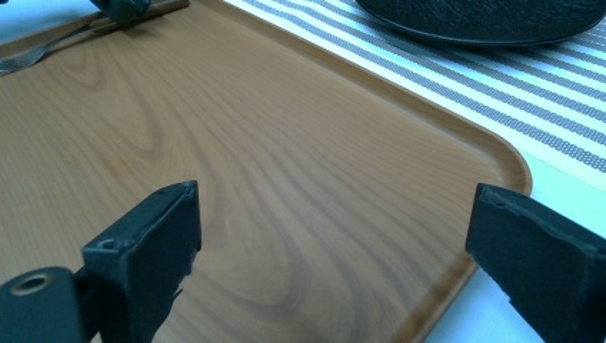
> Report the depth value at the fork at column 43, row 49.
275 millimeters
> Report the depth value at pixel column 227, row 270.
139 millimeters
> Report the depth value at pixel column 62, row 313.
48 millimeters
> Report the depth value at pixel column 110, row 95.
231 millimeters
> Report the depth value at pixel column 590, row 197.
159 millimeters
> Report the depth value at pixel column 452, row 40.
223 millimeters
